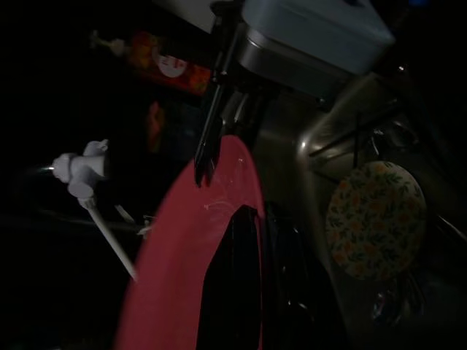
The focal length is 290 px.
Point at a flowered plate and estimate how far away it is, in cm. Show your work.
Location: (376, 211)
Edges: (356, 278), (394, 164)
Size in pixels = sqrt((394 - 356)^2 + (278 - 164)^2) = 120 px
Real size: about 19.0 cm
Distance from the camera = focal length * real size / size in pixels = 290 * 19.0 / 120 = 45.9 cm
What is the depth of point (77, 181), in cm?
34.4
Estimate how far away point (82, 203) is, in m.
0.361
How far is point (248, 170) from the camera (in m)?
0.110
